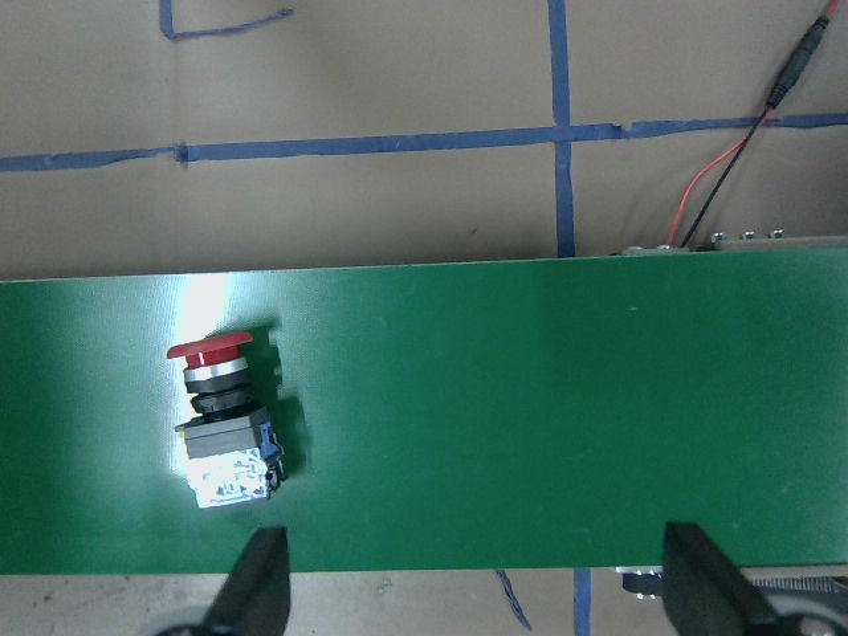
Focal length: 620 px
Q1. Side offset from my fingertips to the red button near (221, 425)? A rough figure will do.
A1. left by 11 cm

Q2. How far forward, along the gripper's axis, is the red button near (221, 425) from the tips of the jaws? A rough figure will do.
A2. ~13 cm

